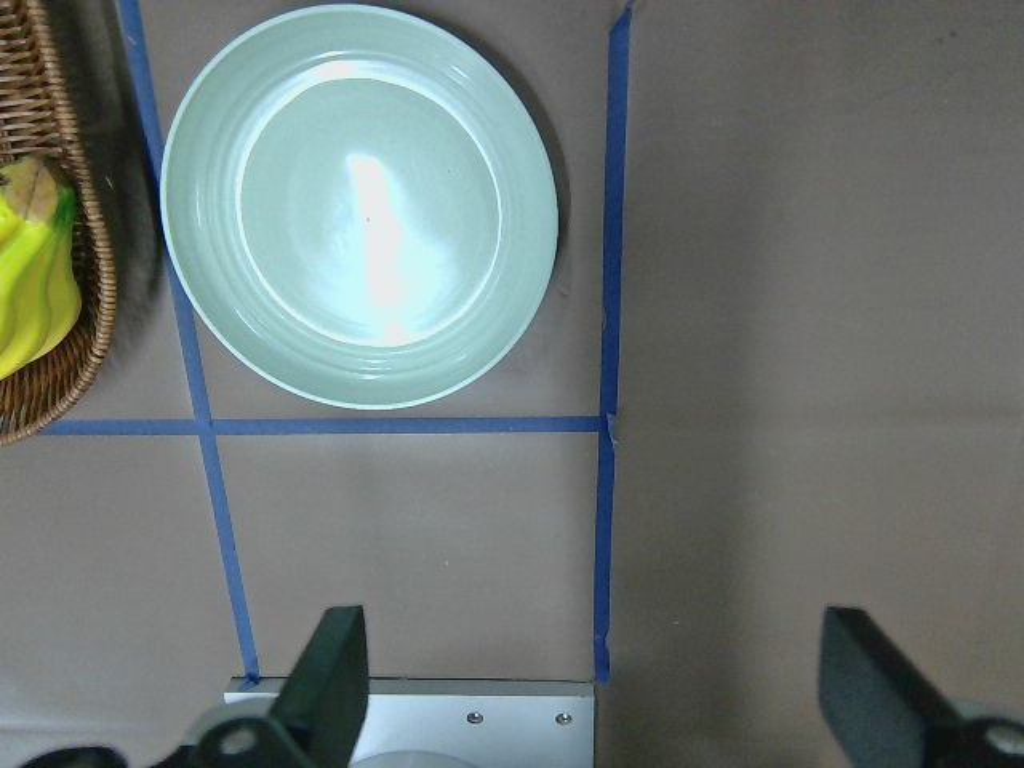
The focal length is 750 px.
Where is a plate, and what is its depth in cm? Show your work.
Pixel: (360, 207)
Edges: (162, 207), (556, 207)
Span in pixels = 556 − 162 = 394 px
Actual span ≈ 19.4 cm
Distance from the camera = focal length × actual span ÷ span in pixels = 750 × 19.4 ÷ 394 = 36.9 cm
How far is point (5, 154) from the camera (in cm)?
37.8
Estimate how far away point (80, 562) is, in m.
0.481
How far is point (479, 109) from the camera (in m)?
0.362
